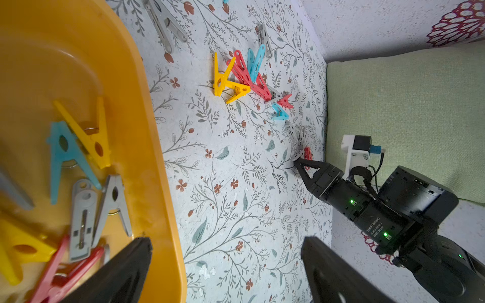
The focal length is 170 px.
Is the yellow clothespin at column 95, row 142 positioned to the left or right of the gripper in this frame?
Left.
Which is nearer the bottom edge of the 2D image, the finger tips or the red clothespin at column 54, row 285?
The red clothespin at column 54, row 285.
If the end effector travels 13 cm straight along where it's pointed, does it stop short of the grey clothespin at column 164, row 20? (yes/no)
Yes.
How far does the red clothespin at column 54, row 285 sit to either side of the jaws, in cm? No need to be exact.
Left: 13 cm.
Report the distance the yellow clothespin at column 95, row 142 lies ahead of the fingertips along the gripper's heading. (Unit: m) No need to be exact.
0.07 m.
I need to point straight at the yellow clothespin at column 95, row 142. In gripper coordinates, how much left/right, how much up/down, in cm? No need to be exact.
Left: 11 cm / up: 3 cm.
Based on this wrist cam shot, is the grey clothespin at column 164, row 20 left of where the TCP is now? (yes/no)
Yes.
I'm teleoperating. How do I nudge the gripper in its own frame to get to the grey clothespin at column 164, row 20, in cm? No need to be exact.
Left: 8 cm / up: 13 cm / forward: 18 cm.
